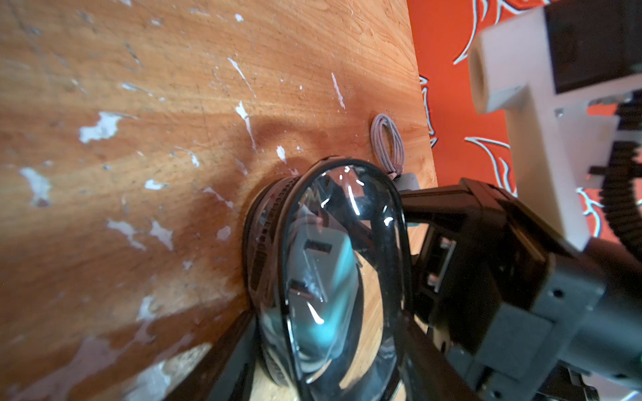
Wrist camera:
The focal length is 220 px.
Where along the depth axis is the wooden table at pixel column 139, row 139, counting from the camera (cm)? Approx. 7.4 centimeters.
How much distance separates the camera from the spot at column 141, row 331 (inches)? Approx. 2.7 inches.
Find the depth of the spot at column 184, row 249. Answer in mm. Approx. 81 millimeters.
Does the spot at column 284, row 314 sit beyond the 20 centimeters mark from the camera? Nope.
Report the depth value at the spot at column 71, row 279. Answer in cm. Approx. 5.9 centimeters.
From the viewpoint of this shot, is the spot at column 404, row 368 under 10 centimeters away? Yep.
